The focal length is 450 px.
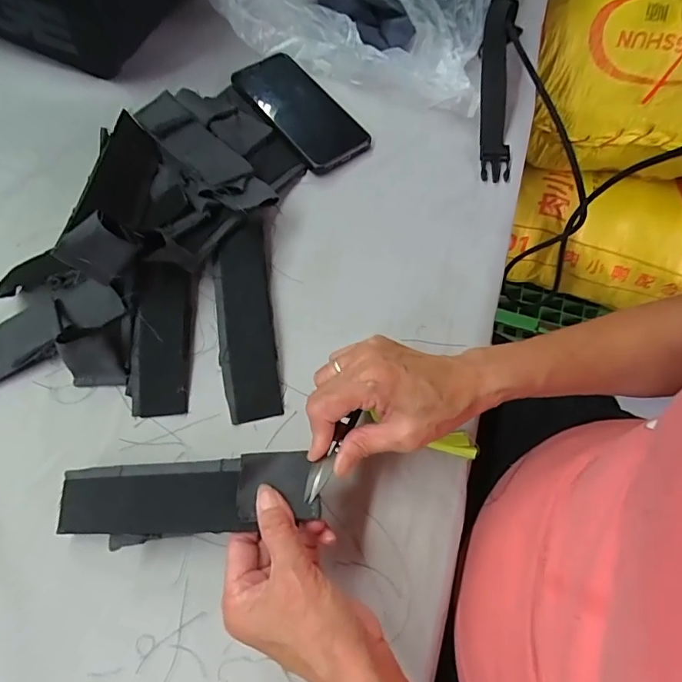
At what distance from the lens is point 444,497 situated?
363mm

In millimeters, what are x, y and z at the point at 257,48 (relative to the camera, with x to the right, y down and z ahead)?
(-94, -329, 506)

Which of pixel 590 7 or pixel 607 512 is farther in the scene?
pixel 590 7

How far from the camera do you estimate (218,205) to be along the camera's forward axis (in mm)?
407

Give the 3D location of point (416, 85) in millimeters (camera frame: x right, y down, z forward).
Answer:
(81, -275, 486)

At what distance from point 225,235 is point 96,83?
254 millimetres

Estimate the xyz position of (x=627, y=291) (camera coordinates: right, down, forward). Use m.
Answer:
(0.586, -0.103, 0.936)

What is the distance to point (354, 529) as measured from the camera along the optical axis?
35.4 cm

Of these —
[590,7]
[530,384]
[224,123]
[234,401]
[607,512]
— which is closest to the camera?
[607,512]

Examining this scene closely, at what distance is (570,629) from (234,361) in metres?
0.293

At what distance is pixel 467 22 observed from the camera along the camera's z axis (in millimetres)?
494

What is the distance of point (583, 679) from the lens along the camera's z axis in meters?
0.243

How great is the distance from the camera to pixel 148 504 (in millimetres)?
315

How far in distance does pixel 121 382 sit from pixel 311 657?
26.0cm

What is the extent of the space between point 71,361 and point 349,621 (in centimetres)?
28.7

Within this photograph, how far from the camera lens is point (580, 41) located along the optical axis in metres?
0.706

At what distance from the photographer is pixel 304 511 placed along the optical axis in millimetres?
297

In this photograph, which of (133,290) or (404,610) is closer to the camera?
(404,610)

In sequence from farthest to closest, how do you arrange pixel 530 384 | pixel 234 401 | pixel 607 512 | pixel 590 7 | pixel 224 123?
pixel 590 7 → pixel 224 123 → pixel 234 401 → pixel 530 384 → pixel 607 512

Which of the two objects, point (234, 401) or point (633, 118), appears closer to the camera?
point (234, 401)

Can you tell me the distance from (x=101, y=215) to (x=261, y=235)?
5.81 inches

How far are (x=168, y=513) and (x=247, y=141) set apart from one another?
13.64 inches

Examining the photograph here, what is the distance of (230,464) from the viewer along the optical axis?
31.2cm
